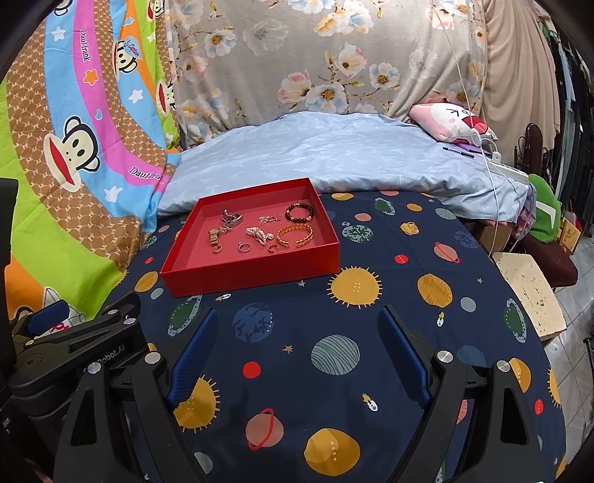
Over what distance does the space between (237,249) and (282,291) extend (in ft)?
0.420

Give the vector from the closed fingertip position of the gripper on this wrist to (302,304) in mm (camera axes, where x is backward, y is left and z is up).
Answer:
(-142, -5, -29)

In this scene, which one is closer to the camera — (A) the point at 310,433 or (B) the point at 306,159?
(A) the point at 310,433

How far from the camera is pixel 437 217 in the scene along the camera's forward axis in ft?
1.285

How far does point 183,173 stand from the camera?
65.5 cm

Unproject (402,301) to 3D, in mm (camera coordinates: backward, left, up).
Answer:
(-254, -126, -62)

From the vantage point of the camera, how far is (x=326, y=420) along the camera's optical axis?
0.532ft

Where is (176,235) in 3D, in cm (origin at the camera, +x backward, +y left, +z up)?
(-44.4, 26.0, 3.1)

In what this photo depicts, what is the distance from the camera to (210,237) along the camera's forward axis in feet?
1.284

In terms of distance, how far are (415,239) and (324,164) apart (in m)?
0.324

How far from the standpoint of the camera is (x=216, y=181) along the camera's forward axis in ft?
1.786

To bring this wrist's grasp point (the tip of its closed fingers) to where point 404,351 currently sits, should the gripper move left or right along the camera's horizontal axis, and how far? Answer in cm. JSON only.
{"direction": "right", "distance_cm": 4.1}

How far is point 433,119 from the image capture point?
80.4 centimetres

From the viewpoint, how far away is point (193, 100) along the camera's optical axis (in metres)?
0.943

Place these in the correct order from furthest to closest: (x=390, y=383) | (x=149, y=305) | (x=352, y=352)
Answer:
1. (x=149, y=305)
2. (x=352, y=352)
3. (x=390, y=383)

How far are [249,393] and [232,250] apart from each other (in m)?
0.238

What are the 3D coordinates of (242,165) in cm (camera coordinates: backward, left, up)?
(-62.2, 15.9, 24.6)

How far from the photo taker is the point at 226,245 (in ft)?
1.273

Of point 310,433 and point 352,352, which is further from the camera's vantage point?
point 352,352

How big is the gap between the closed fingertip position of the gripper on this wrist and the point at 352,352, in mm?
122

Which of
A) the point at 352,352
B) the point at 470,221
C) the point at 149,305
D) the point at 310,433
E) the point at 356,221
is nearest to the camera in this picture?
the point at 310,433

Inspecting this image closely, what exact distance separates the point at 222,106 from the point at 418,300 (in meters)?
1.245

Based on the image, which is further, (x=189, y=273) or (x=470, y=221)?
(x=470, y=221)

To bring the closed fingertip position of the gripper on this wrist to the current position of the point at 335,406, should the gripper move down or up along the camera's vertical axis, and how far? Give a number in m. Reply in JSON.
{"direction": "down", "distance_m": 0.105}

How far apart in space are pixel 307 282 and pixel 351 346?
4.11 inches

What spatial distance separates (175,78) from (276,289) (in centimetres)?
116.0

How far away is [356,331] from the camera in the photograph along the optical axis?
0.233 metres
